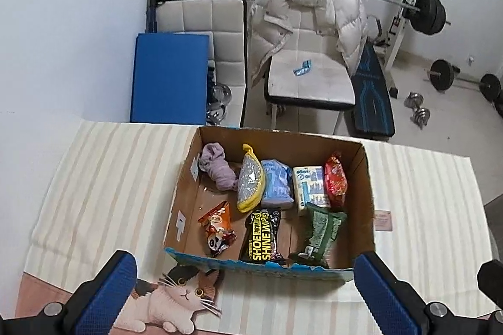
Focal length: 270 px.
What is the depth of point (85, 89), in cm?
65.1
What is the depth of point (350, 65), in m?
1.238
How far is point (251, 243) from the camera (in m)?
0.466
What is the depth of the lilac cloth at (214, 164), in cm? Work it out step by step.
True size ≈ 9.7 cm
Edge pixels: (205, 145), (226, 190)
Apparent size = √((226 - 205)² + (190 - 145)²) = 50 px
Distance from the camera = focal length · true size / apparent size = 270 · 9.7 / 50 = 52.4 cm
